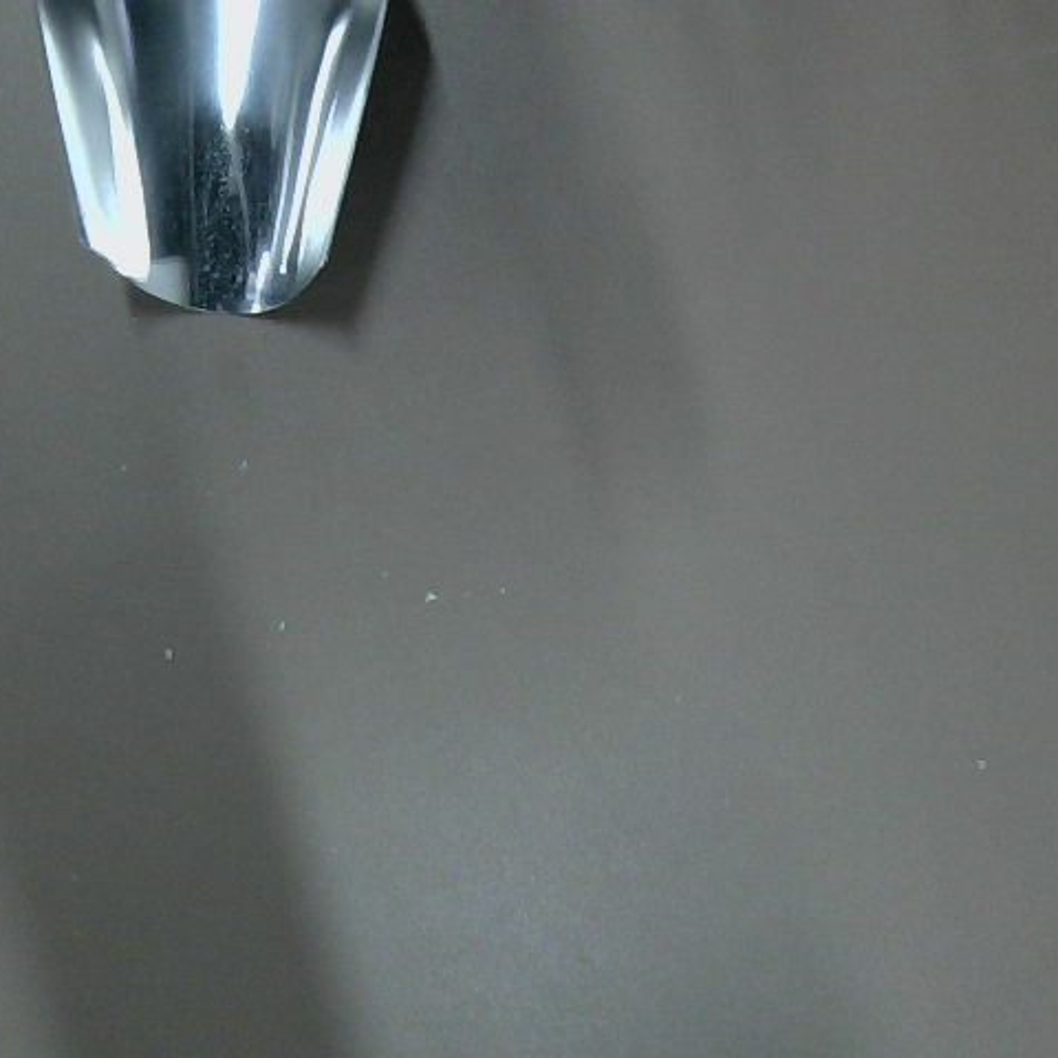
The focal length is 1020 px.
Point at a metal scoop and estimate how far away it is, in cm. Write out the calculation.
Position in the image: (208, 111)
Endpoints: (69, 157), (351, 157)
Apparent span = 351 − 69 = 282 px
Actual span ≈ 7.7 cm
Distance from the camera = focal length × actual span ÷ apparent span = 1020 × 7.7 ÷ 282 = 27.9 cm
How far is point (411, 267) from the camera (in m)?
0.309
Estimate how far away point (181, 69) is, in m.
0.281
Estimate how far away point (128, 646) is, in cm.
31.3
